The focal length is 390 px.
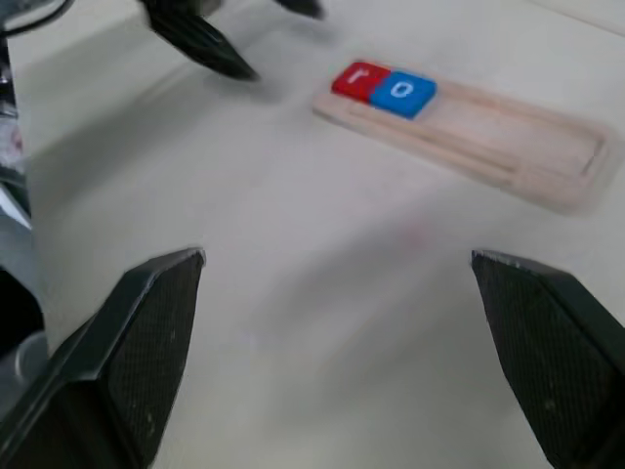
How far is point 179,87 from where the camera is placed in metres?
0.301

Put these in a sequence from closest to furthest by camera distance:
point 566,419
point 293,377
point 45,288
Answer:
1. point 566,419
2. point 293,377
3. point 45,288

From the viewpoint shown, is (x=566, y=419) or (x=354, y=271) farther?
(x=354, y=271)

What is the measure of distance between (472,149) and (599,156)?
0.193 feet

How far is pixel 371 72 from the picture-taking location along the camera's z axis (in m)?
0.261

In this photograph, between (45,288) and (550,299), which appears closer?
(550,299)

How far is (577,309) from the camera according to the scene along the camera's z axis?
6.5 cm

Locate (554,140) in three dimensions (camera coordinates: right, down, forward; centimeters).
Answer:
(12.9, -4.9, 20.0)

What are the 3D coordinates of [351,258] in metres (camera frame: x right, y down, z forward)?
(0.021, 0.012, 0.187)

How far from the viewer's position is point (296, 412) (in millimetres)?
151

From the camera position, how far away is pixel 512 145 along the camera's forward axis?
0.674 ft

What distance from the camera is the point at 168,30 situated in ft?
0.815

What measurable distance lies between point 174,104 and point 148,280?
255 mm

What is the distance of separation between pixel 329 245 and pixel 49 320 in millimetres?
161

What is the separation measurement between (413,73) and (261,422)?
0.737 ft

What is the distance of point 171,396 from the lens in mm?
78

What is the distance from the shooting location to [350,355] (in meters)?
0.160

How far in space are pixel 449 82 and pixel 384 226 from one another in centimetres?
11.5

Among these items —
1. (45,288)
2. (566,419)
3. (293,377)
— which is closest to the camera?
(566,419)

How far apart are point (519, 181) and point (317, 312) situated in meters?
0.120

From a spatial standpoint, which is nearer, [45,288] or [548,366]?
[548,366]

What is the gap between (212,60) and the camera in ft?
0.819

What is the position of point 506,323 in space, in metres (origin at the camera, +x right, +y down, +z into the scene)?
(0.044, 0.020, 0.085)
